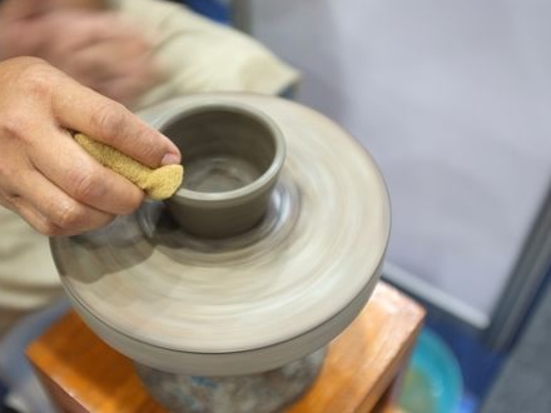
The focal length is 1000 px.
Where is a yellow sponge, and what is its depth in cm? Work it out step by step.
Pixel: (134, 169)
Edges: (74, 139), (177, 189)
Size in the image = √((177 − 74)² + (189 − 139)²) = 114 px
True size ≈ 7.8 cm
Distance = focal length × true size / size in the image = 1000 × 7.8 / 114 = 68.4 cm
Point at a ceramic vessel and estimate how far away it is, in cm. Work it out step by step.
Pixel: (223, 167)
Edges: (221, 237), (226, 103)
Size in the image = √((226 − 221)² + (237 − 103)²) = 134 px
True size ≈ 10.5 cm
Distance = focal length × true size / size in the image = 1000 × 10.5 / 134 = 78.4 cm
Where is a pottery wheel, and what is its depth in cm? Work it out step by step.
Pixel: (247, 269)
Edges: (92, 327), (385, 197)
Size in the image = √((385 − 92)² + (327 − 197)²) = 321 px
True size ≈ 23.4 cm
Distance = focal length × true size / size in the image = 1000 × 23.4 / 321 = 72.9 cm
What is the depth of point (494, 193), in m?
1.188
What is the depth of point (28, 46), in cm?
90.0
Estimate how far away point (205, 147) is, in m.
0.813
